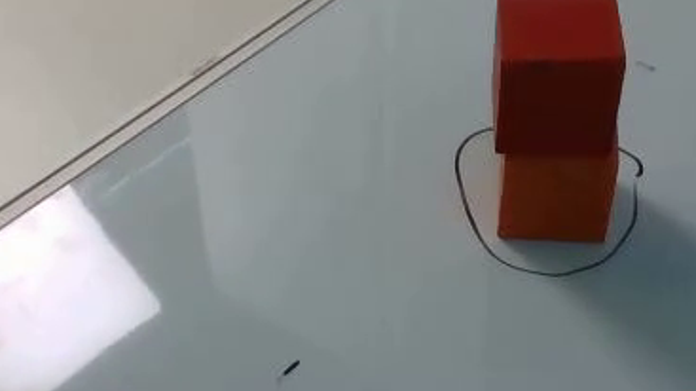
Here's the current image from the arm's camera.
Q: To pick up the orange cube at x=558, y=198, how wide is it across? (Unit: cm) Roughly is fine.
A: approximately 5 cm
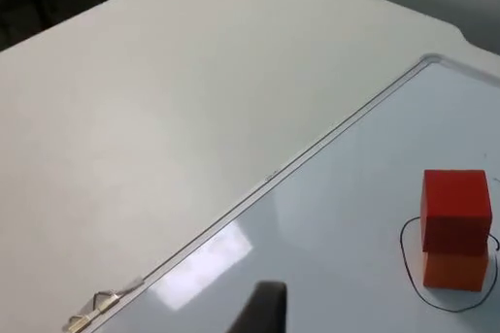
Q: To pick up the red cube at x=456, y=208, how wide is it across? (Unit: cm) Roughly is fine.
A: approximately 5 cm
